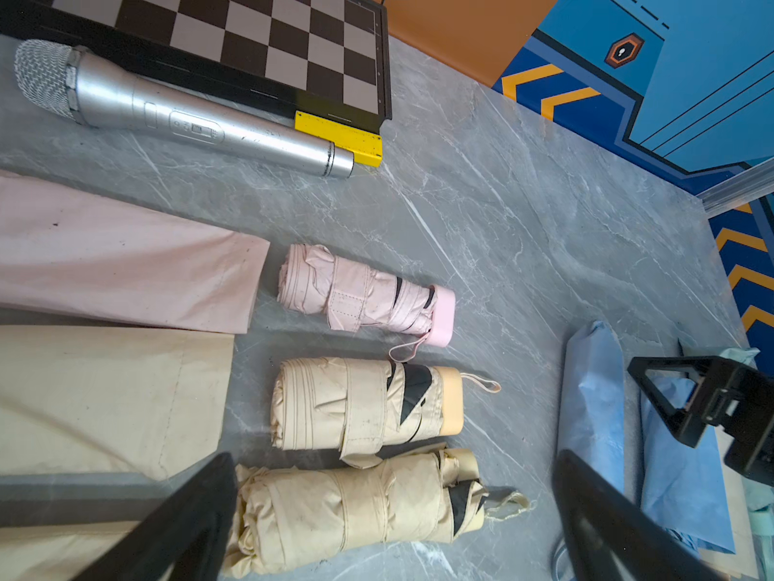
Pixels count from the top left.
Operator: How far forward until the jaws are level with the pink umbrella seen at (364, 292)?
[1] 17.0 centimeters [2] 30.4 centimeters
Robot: 1
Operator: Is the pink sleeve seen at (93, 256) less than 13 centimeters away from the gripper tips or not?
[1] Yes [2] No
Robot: 2
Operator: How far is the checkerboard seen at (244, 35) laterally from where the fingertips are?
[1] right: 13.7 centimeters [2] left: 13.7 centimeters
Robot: 2
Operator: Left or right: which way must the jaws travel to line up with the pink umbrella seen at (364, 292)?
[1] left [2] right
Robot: 1
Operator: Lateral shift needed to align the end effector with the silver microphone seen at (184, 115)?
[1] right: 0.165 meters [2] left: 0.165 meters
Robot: 2
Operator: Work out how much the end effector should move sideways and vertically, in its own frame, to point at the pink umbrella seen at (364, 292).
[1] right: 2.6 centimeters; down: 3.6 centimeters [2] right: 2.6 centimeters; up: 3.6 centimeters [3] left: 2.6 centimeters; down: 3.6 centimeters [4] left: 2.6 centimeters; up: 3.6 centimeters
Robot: 3
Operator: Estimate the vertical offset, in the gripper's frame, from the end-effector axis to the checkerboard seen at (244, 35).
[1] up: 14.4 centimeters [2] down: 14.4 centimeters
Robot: 1
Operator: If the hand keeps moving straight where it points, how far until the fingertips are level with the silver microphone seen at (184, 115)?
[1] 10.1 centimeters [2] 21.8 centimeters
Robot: 2
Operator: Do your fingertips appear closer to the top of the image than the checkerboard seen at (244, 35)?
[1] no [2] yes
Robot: 1
